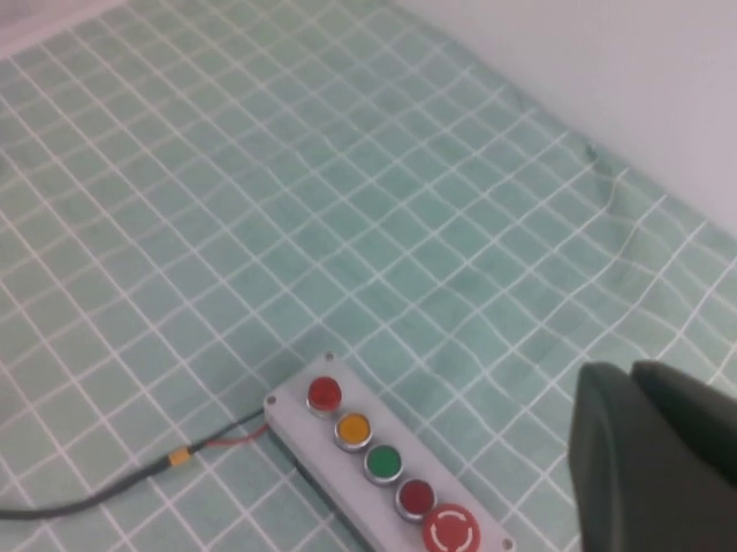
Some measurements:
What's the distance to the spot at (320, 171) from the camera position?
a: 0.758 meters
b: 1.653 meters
a
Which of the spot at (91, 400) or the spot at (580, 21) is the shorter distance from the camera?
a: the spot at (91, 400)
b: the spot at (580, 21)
a
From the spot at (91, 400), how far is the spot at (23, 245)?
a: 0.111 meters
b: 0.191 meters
b
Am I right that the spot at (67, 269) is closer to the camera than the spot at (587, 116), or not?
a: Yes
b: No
a
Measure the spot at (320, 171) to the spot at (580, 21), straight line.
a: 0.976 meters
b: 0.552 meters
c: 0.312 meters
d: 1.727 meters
c
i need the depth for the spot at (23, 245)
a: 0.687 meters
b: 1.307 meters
a
